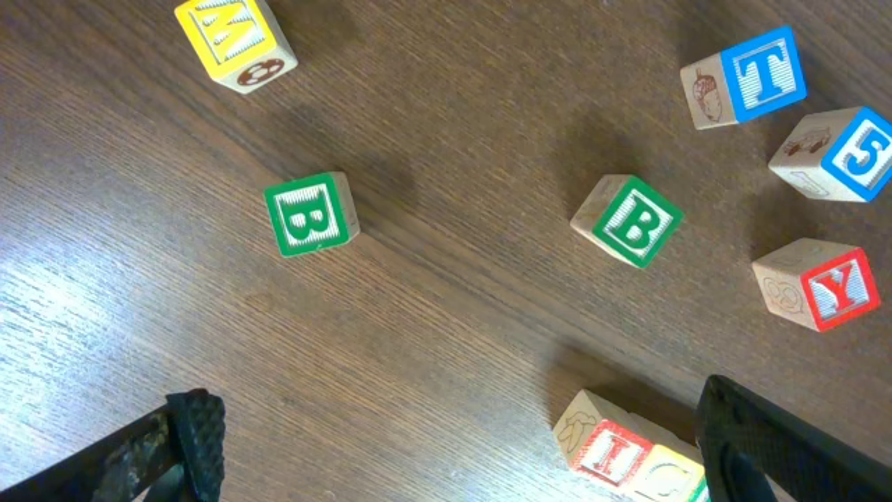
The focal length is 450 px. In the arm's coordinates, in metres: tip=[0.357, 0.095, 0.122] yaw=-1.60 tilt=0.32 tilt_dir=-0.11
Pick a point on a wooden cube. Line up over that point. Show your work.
Wooden cube: at (813, 276)
Where the gripper would land: (437, 283)
Offset right in the picture ≈ 0.166 m
Offset up in the picture ≈ 0.011 m
Picture right, in the arm's axes = (cos(yaw), sin(yaw)) = (cos(-1.60), sin(-1.60)) = (-0.029, -1.000)
Picture up, in the arm's axes = (-sin(yaw), cos(yaw)) = (1.000, -0.029)
Move = offset right × picture right + offset up × picture up = 0.166 × (-0.029, -1.000) + 0.011 × (1.000, -0.029) = (0.006, -0.166) m
Goal = tip + move = (0.357, 0.095) + (0.006, -0.166) = (0.363, -0.071) m
Distance to move = √(0.006² + (-0.166)²) = 0.166 m
Lined up before the move (within 0.02 m)? 0.166 ≥ 0.02, so no
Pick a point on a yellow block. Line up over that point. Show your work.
Yellow block: at (230, 35)
Where the gripper would land: (437, 283)
Offset right in the picture ≈ -0.082 m
Offset up in the picture ≈ 0.105 m
Picture right, in the arm's axes = (cos(yaw), sin(yaw)) = (cos(-1.60), sin(-1.60)) = (-0.029, -1.000)
Picture up, in the arm's axes = (-sin(yaw), cos(yaw)) = (1.000, -0.029)
Move = offset right × picture right + offset up × picture up = -0.082 × (-0.029, -1.000) + 0.105 × (1.000, -0.029) = (0.107, 0.079) m
Goal = tip + move = (0.357, 0.095) + (0.107, 0.079) = (0.464, 0.174) m
Distance to move = √(0.107² + 0.079²) = 0.133 m
Lined up before the move (within 0.02 m)? 0.133 ≥ 0.02, so no
